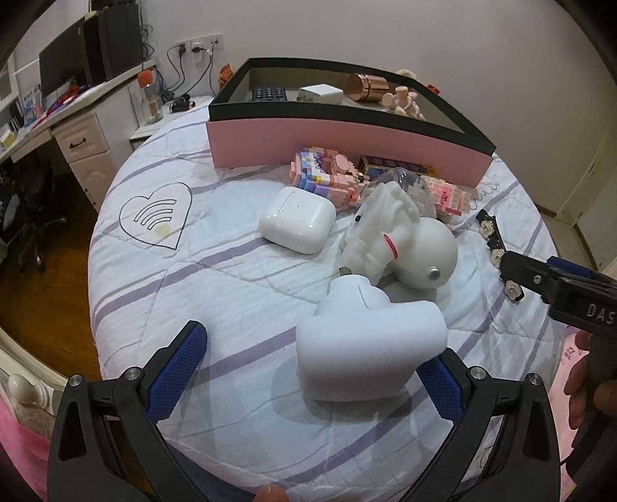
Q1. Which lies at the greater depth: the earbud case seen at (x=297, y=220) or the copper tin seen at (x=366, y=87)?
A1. The copper tin is farther.

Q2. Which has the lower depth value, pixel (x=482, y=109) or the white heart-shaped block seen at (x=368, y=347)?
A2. Going with the white heart-shaped block seen at (x=368, y=347).

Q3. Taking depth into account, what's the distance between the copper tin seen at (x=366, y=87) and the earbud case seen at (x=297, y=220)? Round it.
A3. ~28 cm

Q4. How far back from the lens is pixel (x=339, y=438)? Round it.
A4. Roughly 9 cm.

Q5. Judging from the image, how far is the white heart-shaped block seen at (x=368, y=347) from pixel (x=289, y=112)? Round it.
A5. 16 cm

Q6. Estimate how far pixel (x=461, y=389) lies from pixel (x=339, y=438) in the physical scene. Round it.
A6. Roughly 6 cm in a straight line.

